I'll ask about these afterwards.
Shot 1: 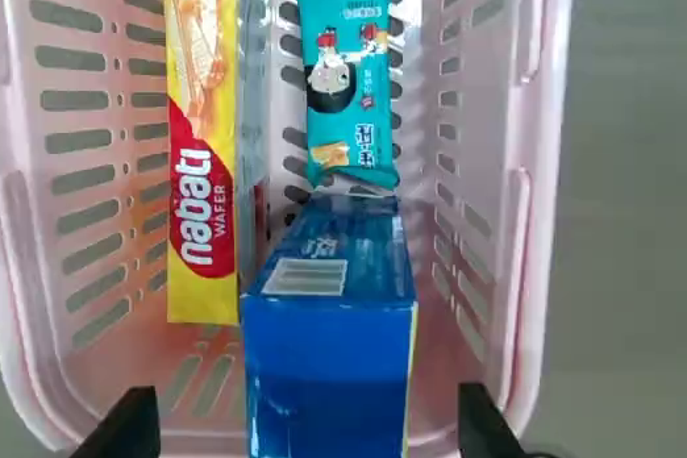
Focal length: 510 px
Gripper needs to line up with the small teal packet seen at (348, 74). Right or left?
right
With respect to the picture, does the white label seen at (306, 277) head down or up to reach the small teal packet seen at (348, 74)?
up
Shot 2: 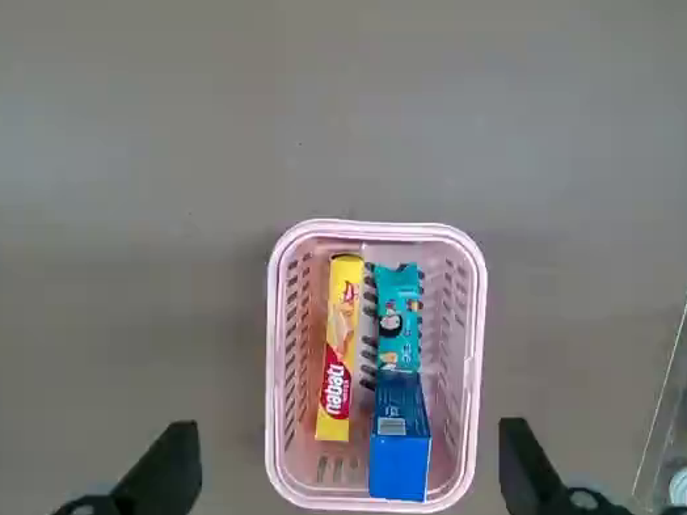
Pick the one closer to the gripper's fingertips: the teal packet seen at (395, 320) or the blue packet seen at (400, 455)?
blue packet
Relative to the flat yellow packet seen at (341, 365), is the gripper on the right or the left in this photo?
right
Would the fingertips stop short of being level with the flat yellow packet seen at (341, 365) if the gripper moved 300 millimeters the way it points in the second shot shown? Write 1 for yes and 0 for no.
1
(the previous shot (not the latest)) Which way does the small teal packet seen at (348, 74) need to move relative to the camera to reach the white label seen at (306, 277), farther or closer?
closer
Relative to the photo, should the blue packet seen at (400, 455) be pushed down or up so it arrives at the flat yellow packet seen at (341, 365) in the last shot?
up
